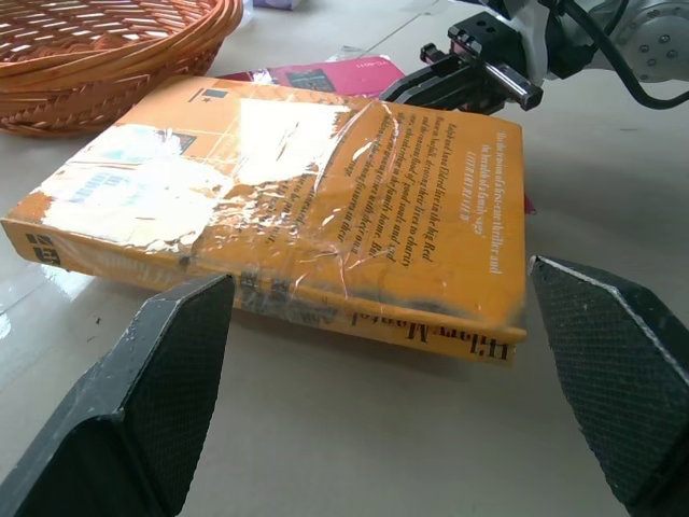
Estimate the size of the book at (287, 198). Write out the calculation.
Real size: about 22.4 cm
Opposite edges: (76, 155), (523, 246)
Size in the image = sqrt((523 - 76)^2 + (246 - 155)^2) = 456 px
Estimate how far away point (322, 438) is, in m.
0.170
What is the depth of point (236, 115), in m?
0.246
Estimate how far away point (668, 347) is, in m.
0.061
